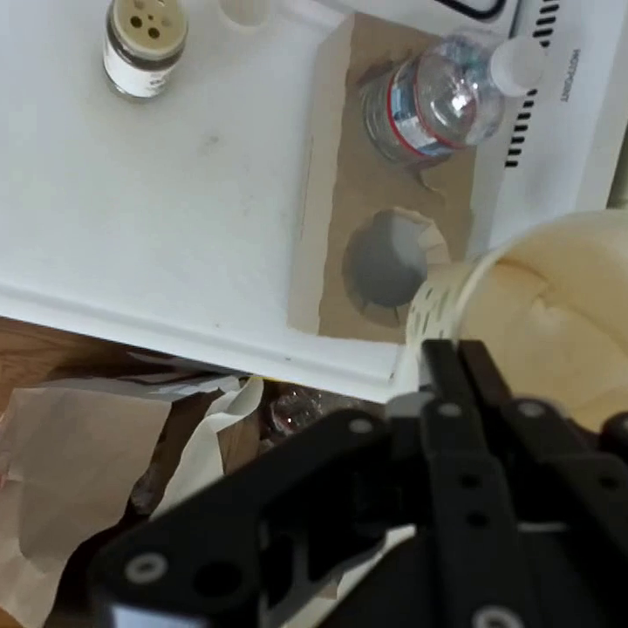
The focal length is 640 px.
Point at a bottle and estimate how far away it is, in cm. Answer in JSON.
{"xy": [432, 105], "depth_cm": 36.7}
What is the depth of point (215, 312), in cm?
48.2
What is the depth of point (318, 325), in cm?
42.4
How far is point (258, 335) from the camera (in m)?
0.49
